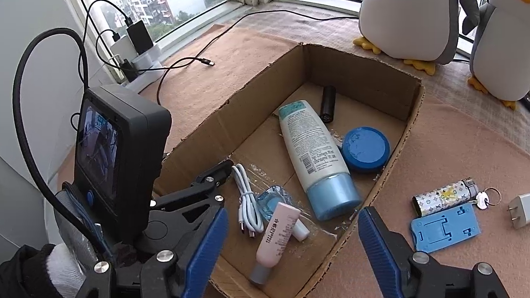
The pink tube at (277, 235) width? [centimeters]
I'd estimate 1.9 cm.
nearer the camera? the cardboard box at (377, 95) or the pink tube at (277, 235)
The pink tube is closest.
